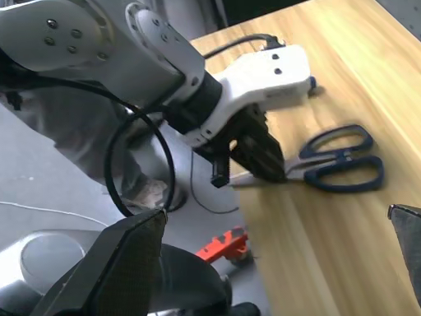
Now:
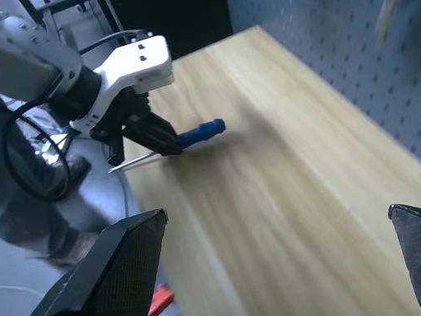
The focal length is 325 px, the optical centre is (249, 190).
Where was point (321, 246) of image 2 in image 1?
hidden
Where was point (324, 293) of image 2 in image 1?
[395, 253]
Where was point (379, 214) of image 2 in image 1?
out of view
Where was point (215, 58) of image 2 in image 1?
[309, 15]
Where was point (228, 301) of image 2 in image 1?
[296, 244]
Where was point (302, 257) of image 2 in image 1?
[376, 216]
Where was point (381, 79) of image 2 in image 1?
out of view
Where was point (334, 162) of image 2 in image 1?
out of view
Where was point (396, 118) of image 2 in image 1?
out of view
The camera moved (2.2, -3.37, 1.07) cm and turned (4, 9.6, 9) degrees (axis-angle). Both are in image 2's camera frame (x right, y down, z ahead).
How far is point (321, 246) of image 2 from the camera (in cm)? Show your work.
Same point in image 1: hidden, so can't triangulate
Estimated depth ≈ 31.7 cm
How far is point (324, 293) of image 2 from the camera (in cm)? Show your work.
Same point in image 1: (395, 253)
Lens distortion: small
Corrected for the turn = (395, 253) rotated by (-4, -9.6, -9) degrees = (344, 254)
Parallax in y = 254 − 293 = -39 px
Pixels from centre = 254 − 190 = 64 px
Depth = (focal length × move down − pixels from centre × move ahead) ÷ parallax = (325 × (-3.37) − 64 × 1.07) ÷ (-39) = (-1095.25 − 68.48) ÷ (-39) = -1163.73 ÷ (-39) = 29.8 cm
